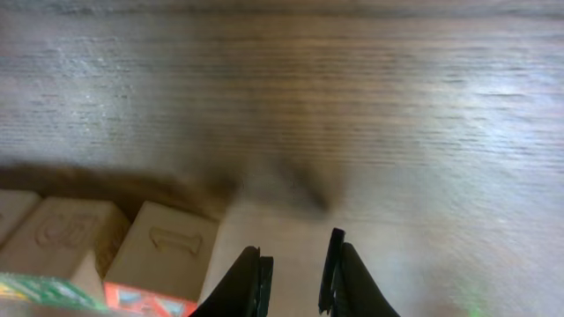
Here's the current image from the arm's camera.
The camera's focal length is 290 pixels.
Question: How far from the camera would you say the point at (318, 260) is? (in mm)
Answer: Its depth is about 125 mm.

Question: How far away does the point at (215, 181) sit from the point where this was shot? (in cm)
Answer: Depth: 9.3 cm.

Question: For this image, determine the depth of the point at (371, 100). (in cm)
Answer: Around 6.6 cm.

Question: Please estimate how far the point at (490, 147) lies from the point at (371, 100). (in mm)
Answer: Roughly 34 mm in a straight line.

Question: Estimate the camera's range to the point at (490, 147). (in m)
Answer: The depth is 0.072 m.

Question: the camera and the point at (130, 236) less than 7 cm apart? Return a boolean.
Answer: false

